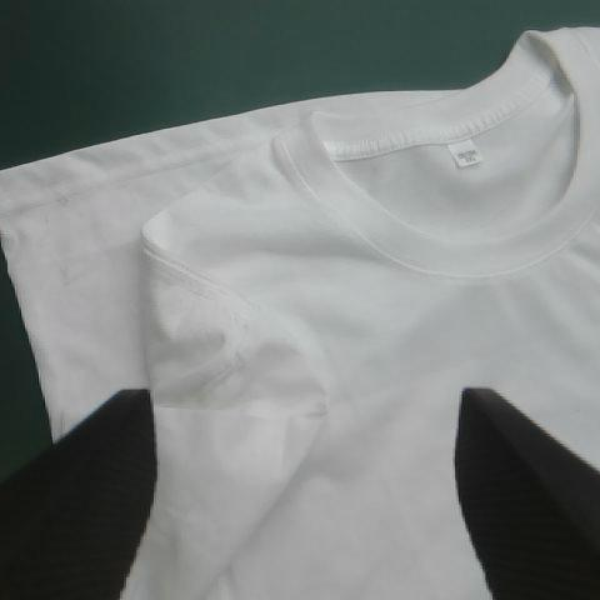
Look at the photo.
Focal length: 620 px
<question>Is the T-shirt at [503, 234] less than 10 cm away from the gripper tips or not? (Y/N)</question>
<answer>N</answer>
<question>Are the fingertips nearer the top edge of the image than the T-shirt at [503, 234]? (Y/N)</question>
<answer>N</answer>
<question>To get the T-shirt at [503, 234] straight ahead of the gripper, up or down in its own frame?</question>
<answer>down</answer>
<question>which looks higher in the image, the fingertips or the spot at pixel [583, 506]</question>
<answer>the fingertips</answer>
